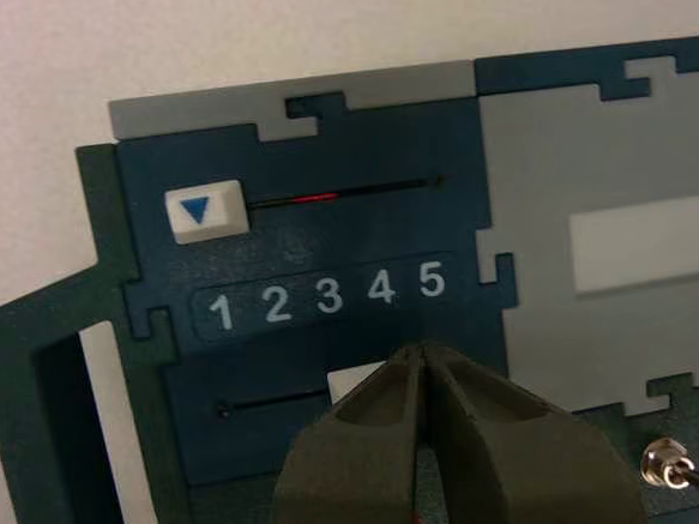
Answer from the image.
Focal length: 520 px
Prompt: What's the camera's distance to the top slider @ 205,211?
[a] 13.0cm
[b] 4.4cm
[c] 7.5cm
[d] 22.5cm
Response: a

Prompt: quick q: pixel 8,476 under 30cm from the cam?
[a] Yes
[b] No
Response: a

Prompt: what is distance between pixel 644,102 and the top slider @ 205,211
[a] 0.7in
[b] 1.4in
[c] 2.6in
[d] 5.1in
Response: d

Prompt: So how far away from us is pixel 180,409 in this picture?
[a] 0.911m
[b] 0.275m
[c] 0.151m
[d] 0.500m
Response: c

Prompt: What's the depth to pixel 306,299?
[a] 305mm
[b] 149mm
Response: b

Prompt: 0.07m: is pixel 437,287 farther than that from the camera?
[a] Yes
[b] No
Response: a

